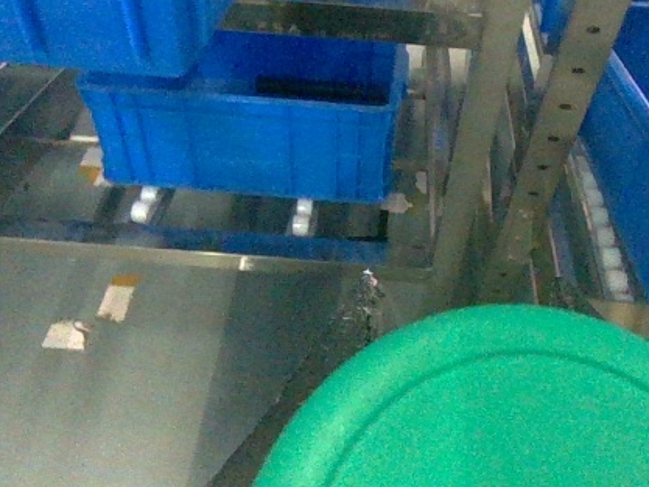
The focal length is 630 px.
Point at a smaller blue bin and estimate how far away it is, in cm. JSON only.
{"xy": [276, 115], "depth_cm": 83.3}
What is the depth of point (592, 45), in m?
0.62
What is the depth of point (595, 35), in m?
0.61
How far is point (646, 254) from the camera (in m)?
0.74
